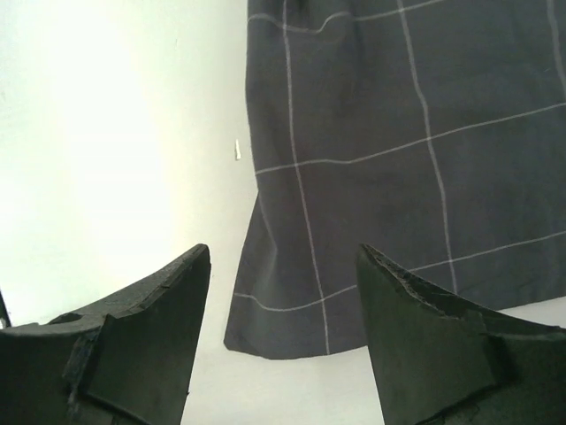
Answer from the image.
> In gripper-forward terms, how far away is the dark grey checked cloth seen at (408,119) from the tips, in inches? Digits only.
4.3
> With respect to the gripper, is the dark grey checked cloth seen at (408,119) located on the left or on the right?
right
